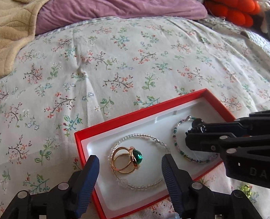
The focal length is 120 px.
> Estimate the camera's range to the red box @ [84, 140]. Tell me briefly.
Somewhere near 5.7 inches.
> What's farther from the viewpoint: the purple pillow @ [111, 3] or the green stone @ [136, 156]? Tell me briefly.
Looks like the purple pillow.
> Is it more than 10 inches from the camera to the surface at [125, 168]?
no
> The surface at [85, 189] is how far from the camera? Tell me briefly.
The surface at [85, 189] sits about 2.9 inches away.
